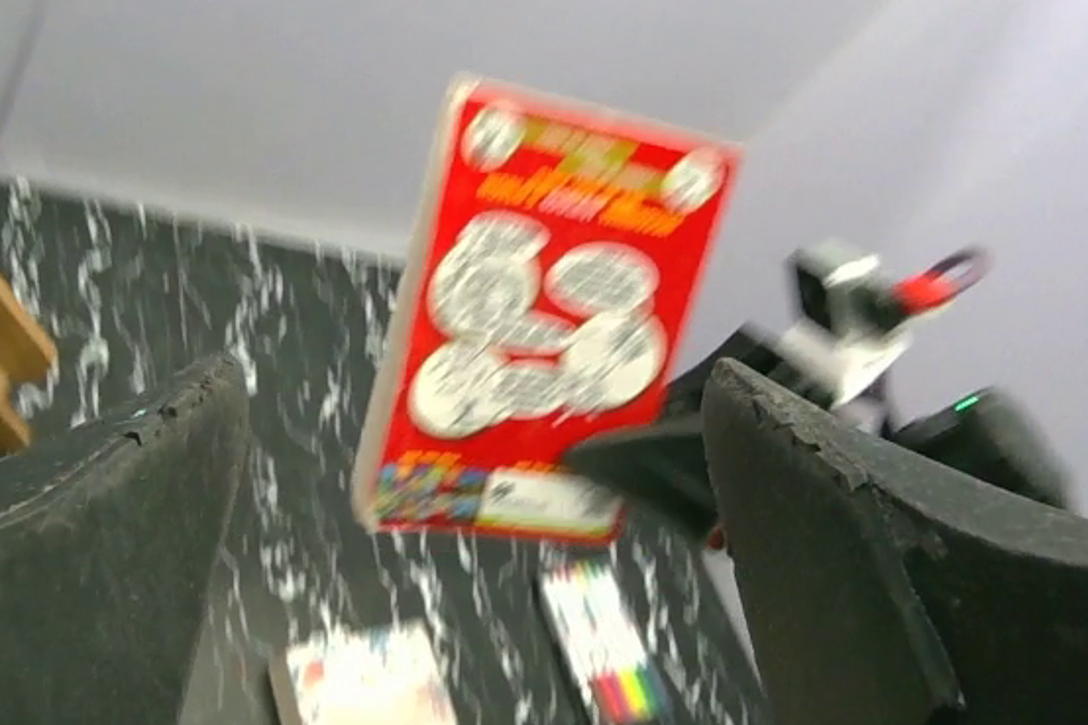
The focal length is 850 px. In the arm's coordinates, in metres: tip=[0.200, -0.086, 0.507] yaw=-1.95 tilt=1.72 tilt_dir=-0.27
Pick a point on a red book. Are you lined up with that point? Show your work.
Red book: pixel (572, 203)
Going straight down, the gripper lands: below the picture
Gap right in the picture ≈ 0.085 m
Gap up in the picture ≈ 0.188 m
Picture right, in the arm's axes = (cos(yaw), sin(yaw)) = (cos(-1.95), sin(-1.95)) = (-0.370, -0.929)
Picture up, in the arm's axes = (-sin(yaw), cos(yaw)) = (0.929, -0.370)
Move = gap right * picture right + gap up * picture up = 0.085 * (-0.370, -0.929) + 0.188 * (0.929, -0.370) = (0.143, -0.149) m
Target = tip + move = (0.200, -0.086) + (0.143, -0.149) = (0.343, -0.235) m
Length of the move = sqrt(0.143^2 + (-0.149)^2) = 0.207 m
Lined up (within 0.02 m)? 0.207 >= 0.02, so no
